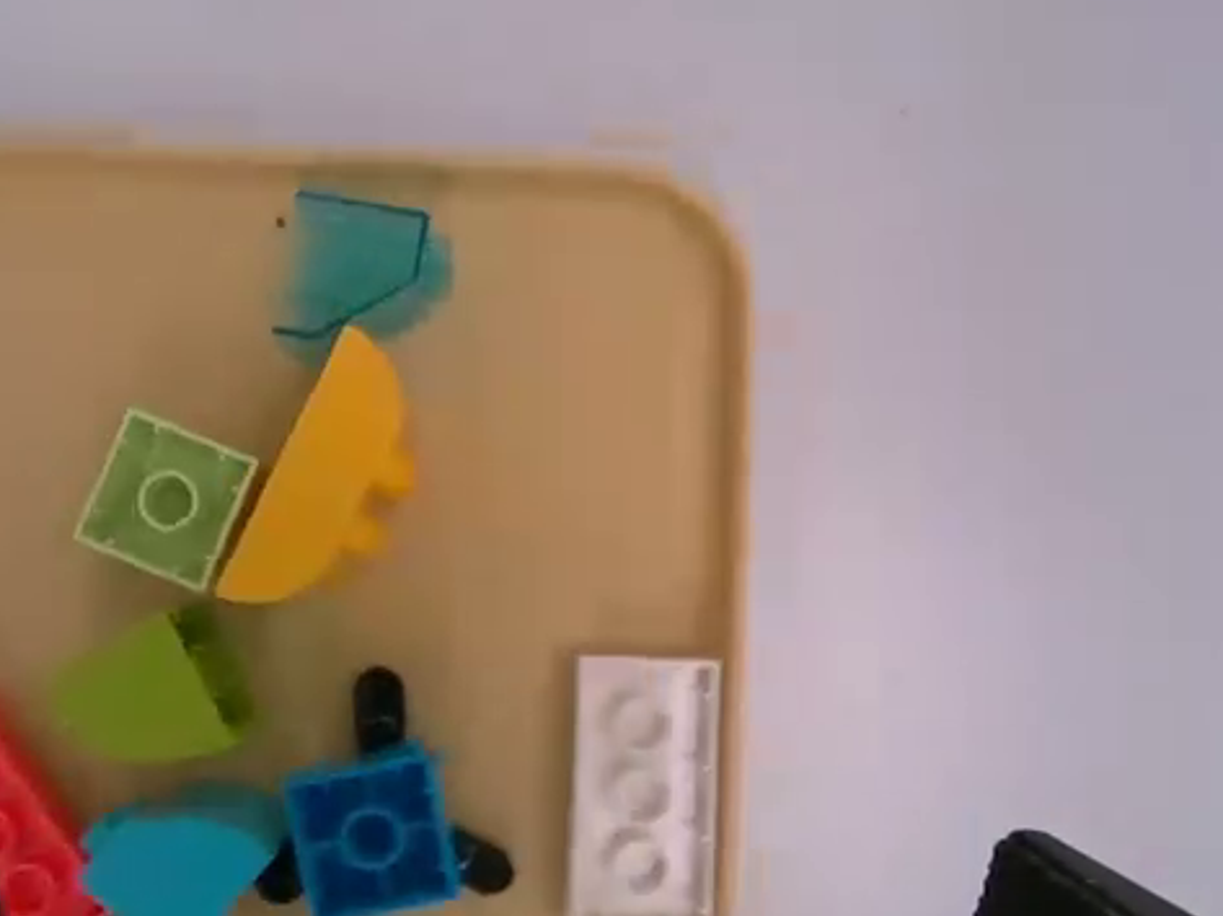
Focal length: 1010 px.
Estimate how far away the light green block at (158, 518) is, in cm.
22.3
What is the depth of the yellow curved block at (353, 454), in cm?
21.9
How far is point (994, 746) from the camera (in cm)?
24.4
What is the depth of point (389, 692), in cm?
24.1
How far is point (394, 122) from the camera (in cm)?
25.3
